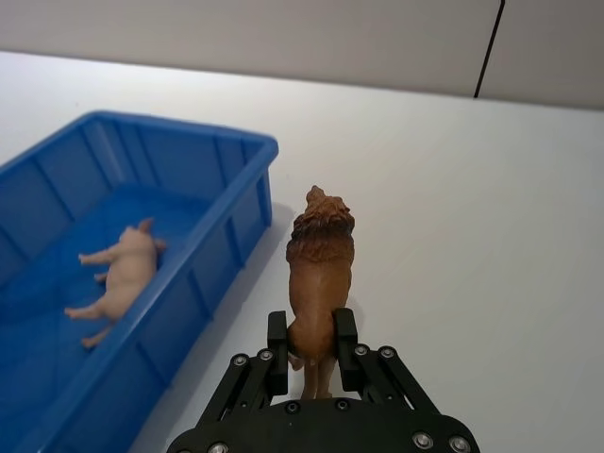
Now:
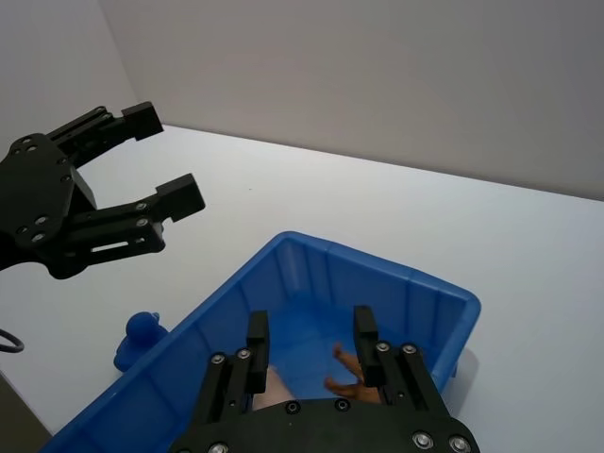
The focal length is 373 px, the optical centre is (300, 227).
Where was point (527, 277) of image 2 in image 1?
[342, 147]
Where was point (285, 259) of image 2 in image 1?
[99, 143]
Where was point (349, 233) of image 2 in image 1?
hidden
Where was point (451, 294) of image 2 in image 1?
[252, 139]
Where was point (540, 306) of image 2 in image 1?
[350, 165]
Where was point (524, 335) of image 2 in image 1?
[334, 188]
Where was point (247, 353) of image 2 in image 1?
on the gripper
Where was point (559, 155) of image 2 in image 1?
[370, 46]
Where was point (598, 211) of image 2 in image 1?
[404, 96]
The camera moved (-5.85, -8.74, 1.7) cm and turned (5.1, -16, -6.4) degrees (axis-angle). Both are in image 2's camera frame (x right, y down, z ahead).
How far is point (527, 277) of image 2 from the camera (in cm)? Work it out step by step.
Match in image 1: (342, 147)
Lens distortion: small
With the camera's turn undone = (342, 147) rotated by (-5.1, 16, 6.4) degrees = (460, 188)
Disparity in y = 188 - 277 = -89 px
Pixels from centre = 188 - 227 = -39 px
Depth = (focal length · move down - pixels from centre · move ahead) / disparity = (373 · (-8.74) - (-39) · 1.7) / (-89) = (-3260.02 - (-66.3)) / (-89) = -3193.72 / (-89) = 35.9 cm
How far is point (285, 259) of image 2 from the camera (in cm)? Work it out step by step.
Match in image 1: (99, 143)
Lens distortion: small
With the camera's turn undone = (99, 143) rotated by (-5.1, 16, 6.4) degrees = (228, 170)
Disparity in y = 170 - 259 = -89 px
Pixels from centre = 170 - 227 = -57 px
Depth = (focal length · move down - pixels from centre · move ahead) / disparity = (373 · (-8.74) - (-57) · 1.7) / (-89) = (-3260.02 - (-96.9)) / (-89) = -3163.12 / (-89) = 35.5 cm
